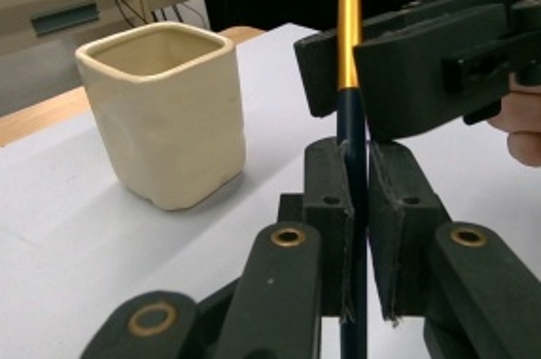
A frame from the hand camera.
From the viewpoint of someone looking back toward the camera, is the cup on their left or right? Right
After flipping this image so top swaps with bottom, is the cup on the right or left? Left
